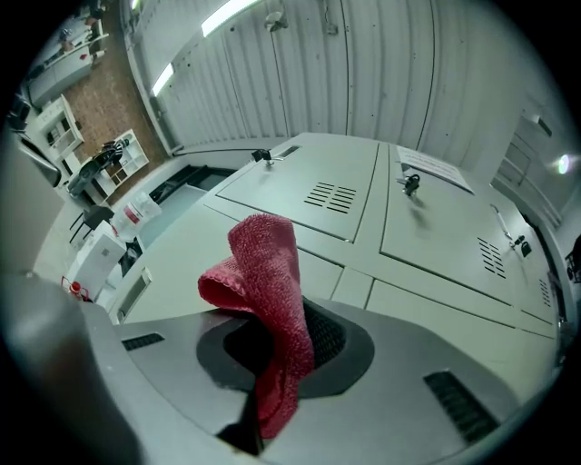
Of pixel (192, 119) and pixel (225, 202), the shallower in depth is pixel (225, 202).
Relative to the camera, pixel (353, 163) sits at a depth of 26.2 cm.
From pixel (388, 141) to pixel (225, 202) it is 153.8 cm.
Pixel (414, 265) and pixel (192, 119) sit about 368.8 cm from each other.
